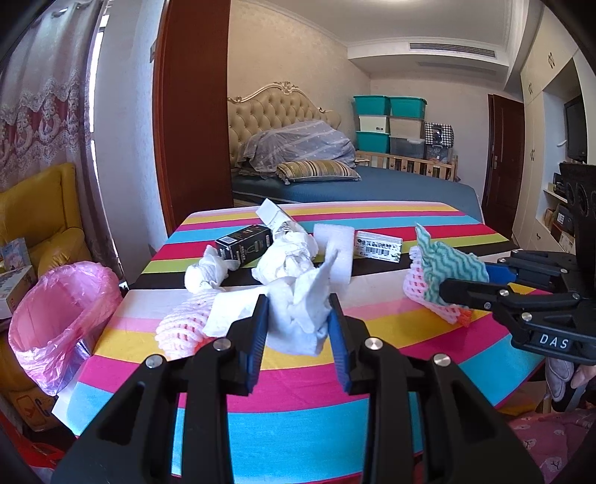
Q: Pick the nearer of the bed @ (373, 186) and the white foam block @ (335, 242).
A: The white foam block is closer.
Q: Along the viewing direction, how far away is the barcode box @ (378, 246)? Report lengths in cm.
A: That's 33.6 cm.
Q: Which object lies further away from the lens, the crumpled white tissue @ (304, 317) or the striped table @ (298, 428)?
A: The farther one is the striped table.
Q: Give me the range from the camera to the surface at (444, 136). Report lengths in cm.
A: Somewhere near 253.0 cm.
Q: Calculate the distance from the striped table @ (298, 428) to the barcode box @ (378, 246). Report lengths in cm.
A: Just about 27.4 cm.
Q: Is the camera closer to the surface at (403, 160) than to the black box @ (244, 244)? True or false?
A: False
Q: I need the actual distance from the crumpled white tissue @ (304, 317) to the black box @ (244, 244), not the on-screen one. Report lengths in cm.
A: About 24.7 cm, straight-line.
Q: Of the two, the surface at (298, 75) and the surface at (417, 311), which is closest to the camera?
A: I'd say the surface at (417, 311).
